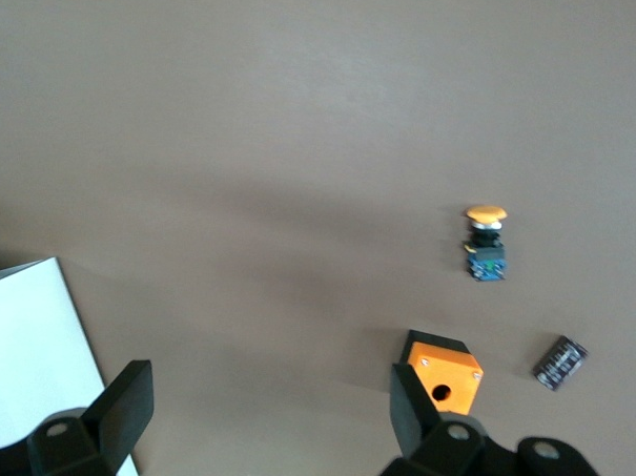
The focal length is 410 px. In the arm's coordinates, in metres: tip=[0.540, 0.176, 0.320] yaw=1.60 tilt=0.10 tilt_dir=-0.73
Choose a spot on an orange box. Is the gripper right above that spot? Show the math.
Orange box: pixel (442, 371)
Where the gripper would land: (309, 223)
Offset right in the image ≈ 0.146 m
Offset up in the image ≈ -0.156 m
Image right, in the arm's axes = (cos(yaw), sin(yaw)) = (cos(1.60), sin(1.60)) = (-0.029, 1.000)
Image up, in the arm's axes = (-sin(yaw), cos(yaw)) = (-1.000, -0.029)
Move = offset right * image right + offset up * image up = 0.146 * (-0.029, 1.000) + (-0.156) * (-1.000, -0.029) = (0.152, 0.151) m
New position = tip + move = (0.540, 0.176) + (0.152, 0.151) = (0.692, 0.327) m
Length of the move = sqrt(0.152^2 + 0.151^2) = 0.214 m
Lined up (within 0.02 m)? 0.214 >= 0.02, so no
